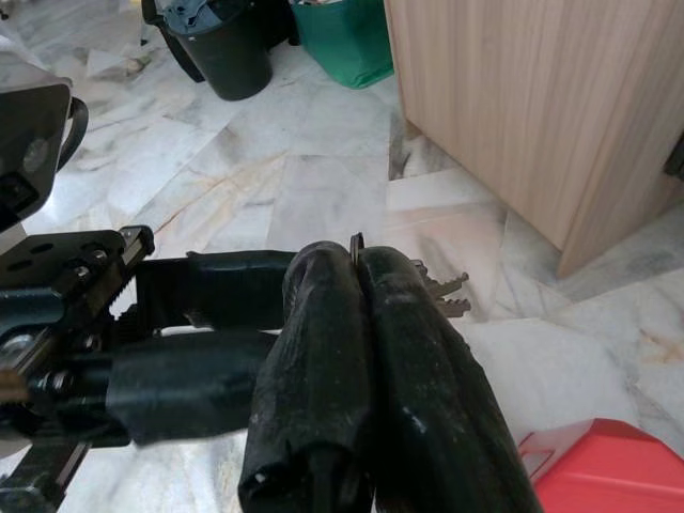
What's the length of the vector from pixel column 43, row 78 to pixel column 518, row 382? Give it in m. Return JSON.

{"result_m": 0.850}

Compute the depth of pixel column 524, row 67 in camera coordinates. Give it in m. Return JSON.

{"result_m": 0.626}

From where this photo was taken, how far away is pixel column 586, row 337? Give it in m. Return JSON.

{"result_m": 0.808}

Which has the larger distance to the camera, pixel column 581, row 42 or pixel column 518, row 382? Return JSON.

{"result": "pixel column 518, row 382"}

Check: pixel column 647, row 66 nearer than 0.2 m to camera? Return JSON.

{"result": false}

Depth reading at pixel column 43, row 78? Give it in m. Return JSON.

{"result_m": 0.118}

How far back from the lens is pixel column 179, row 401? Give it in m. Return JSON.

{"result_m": 0.100}

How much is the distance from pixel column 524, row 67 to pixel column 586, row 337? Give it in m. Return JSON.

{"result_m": 0.511}

